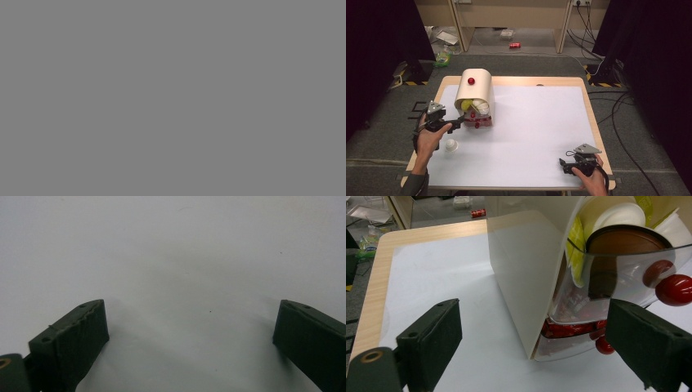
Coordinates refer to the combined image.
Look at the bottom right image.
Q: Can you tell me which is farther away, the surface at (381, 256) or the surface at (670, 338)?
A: The surface at (381, 256)
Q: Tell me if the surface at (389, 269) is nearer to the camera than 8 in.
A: No
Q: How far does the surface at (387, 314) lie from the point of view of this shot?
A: 9.2 in
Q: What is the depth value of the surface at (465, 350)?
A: 8.1 in
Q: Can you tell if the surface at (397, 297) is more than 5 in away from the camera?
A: Yes
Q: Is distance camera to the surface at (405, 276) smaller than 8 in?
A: No
